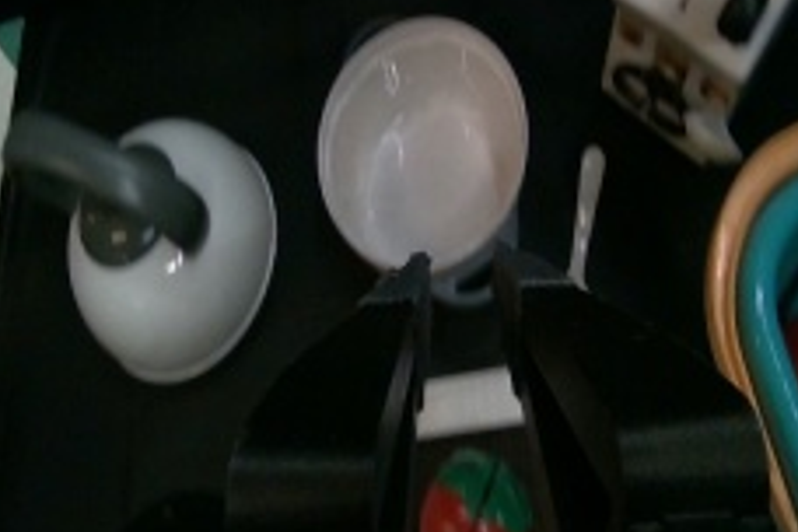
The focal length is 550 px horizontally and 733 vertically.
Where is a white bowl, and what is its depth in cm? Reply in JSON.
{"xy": [421, 134], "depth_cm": 36.7}
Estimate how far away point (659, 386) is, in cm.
8.0
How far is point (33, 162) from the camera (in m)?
0.26
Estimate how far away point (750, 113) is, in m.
0.35
